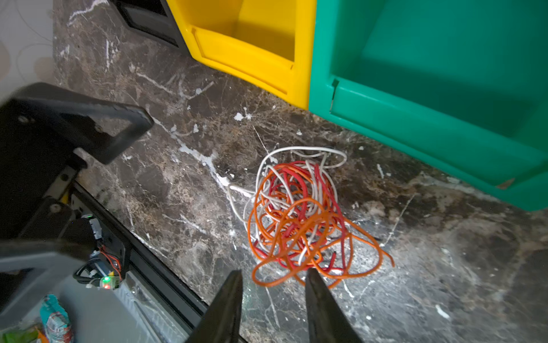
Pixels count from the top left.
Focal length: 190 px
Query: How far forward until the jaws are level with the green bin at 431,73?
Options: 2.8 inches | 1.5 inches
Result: 2.8 inches
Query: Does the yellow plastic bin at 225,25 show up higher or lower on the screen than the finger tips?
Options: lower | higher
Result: higher
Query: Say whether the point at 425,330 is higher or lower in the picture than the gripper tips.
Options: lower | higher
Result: lower
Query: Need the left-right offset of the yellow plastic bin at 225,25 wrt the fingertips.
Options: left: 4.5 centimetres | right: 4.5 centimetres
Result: left: 4.5 centimetres
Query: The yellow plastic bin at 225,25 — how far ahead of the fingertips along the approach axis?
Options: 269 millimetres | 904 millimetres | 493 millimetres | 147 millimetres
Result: 147 millimetres
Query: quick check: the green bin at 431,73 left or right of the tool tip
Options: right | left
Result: right
